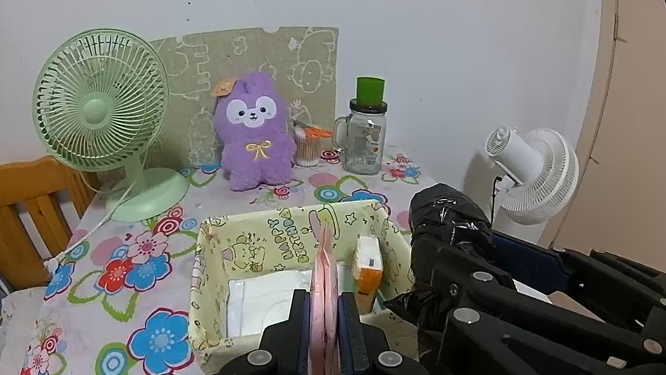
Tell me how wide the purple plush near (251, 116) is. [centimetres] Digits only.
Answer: 12.2
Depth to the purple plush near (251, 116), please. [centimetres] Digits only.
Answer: 50.9
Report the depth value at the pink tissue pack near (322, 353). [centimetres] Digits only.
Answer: 10.1
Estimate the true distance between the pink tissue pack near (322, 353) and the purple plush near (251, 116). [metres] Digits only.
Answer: 0.485
